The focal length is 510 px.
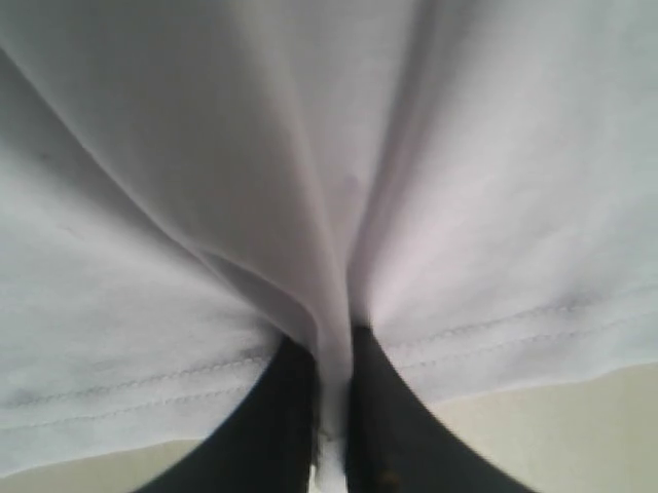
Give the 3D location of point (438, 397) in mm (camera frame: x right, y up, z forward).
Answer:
(29, -45, 134)

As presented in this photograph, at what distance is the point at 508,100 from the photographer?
0.348 ft

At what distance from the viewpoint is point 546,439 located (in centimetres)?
14.2

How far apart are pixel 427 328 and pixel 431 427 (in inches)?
2.14

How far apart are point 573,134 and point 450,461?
7.8cm

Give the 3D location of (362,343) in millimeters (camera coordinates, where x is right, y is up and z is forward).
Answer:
(7, -25, 108)

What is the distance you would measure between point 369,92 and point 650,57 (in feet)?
0.193

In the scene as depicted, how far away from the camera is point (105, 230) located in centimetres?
11.3

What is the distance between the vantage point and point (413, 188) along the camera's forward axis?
112 millimetres

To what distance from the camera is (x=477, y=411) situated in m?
0.139

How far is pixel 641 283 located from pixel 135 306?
4.97 inches

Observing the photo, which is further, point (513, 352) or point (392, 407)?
point (513, 352)

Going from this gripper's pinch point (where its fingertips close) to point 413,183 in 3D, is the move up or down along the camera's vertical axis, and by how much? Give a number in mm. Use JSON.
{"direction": "up", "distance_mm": 42}

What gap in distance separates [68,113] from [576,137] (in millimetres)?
108

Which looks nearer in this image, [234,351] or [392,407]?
[392,407]

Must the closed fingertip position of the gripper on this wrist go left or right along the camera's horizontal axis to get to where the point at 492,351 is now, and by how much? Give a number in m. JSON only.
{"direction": "right", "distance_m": 0.044}

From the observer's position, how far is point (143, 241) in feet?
0.379

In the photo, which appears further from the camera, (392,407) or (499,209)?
(499,209)

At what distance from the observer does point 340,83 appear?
0.343ft

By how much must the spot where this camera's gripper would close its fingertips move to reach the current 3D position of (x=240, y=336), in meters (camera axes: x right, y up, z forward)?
(-0.021, 0.004, 0.007)

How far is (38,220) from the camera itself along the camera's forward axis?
110 mm

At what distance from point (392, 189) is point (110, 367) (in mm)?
84

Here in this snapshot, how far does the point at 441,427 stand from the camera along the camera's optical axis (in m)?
0.079

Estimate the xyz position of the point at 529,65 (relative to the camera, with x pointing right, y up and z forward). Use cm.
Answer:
(4.1, 3.3, 10.4)

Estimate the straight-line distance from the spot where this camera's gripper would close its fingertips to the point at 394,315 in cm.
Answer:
2.1
